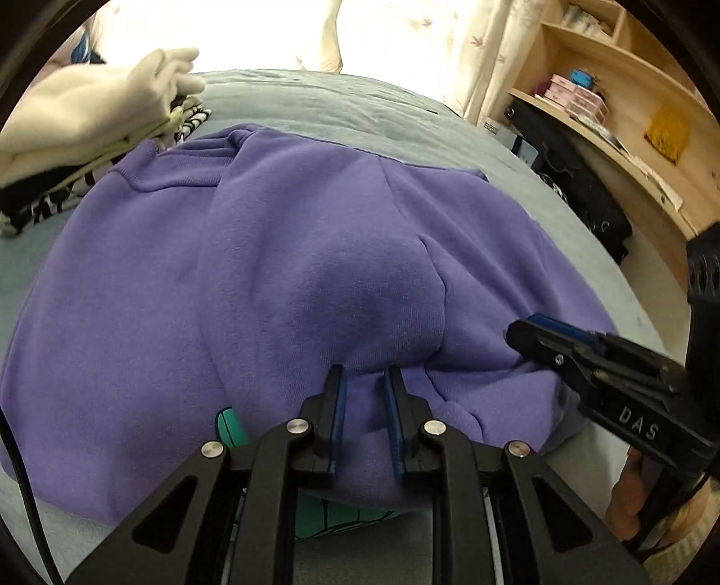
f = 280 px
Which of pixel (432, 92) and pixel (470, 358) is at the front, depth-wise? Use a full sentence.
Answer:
Checking pixel (432, 92) against pixel (470, 358), the one with less depth is pixel (470, 358).
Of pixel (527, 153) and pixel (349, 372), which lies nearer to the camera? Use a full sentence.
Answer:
For pixel (527, 153) versus pixel (349, 372), closer to the camera is pixel (349, 372).
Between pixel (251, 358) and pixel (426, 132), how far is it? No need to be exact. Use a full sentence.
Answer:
From pixel (426, 132) to pixel (251, 358) it is 0.61 m.
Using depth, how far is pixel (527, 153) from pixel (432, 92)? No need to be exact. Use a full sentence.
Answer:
The real-world distance between pixel (527, 153) and pixel (432, 92) is approximately 0.49 m.
